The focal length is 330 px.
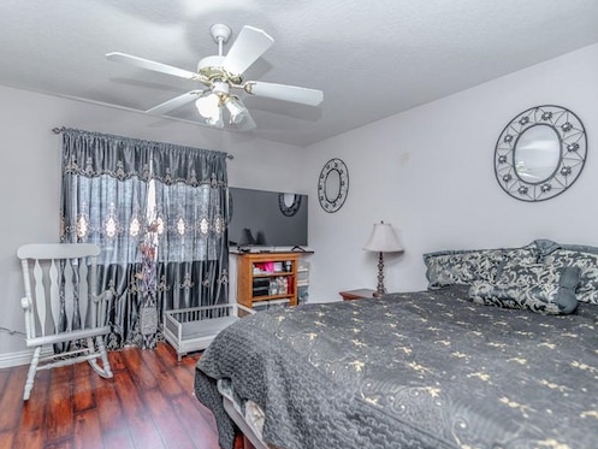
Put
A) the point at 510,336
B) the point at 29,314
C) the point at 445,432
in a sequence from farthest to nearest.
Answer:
the point at 29,314 → the point at 510,336 → the point at 445,432

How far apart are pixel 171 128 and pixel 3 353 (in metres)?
2.66

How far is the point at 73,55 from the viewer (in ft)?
7.36

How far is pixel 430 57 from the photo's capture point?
8.05 ft

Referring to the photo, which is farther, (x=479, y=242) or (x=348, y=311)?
(x=479, y=242)

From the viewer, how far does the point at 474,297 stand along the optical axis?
219 cm

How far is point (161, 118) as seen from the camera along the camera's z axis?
3.49 meters

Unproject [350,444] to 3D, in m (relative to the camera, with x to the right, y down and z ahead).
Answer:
(0.15, 0.67, 1.00)

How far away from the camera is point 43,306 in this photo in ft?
7.81

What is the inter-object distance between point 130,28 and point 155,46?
207mm

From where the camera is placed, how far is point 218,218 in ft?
12.4

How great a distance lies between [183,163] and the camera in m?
3.53

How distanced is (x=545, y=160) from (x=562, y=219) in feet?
1.42

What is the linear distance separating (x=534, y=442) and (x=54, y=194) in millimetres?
3607

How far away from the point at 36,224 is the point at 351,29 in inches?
121

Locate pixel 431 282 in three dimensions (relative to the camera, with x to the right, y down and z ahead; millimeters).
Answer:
(1062, 477, 2794)

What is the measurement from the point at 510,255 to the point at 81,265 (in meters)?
3.58

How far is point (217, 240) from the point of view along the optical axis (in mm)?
3777

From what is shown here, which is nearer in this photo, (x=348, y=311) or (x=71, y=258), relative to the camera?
(x=348, y=311)

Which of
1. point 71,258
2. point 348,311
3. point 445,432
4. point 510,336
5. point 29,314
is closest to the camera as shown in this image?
point 445,432

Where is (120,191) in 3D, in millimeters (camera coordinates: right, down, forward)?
(-1798, -324, 3137)

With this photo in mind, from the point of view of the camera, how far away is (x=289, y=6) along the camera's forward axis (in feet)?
6.09

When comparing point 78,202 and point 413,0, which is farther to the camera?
point 78,202
